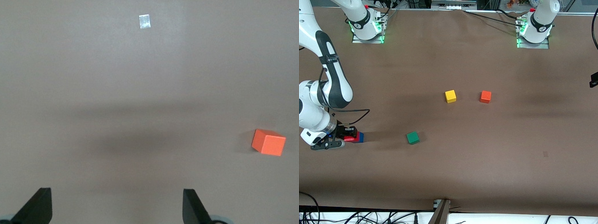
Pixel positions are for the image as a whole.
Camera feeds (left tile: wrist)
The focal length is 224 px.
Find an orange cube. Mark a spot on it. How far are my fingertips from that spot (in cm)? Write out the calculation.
Where the fingertips would meet: at (118, 193), depth: about 16.4 cm
Orange cube: at (269, 142), depth: about 53.1 cm
Ahead = object depth - fingertip depth = 53.1 - 16.4 = 36.7 cm
Right of the fingertips: about 33.9 cm
Down from the fingertips: about 1.7 cm
Straight-line distance = sqrt(ahead^2 + right^2 + down^2) = sqrt(36.7^2 + 33.9^2 + 1.7^2) = 50.0 cm
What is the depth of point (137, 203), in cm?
62.1
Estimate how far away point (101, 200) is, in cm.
62.0
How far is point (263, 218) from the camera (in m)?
0.628
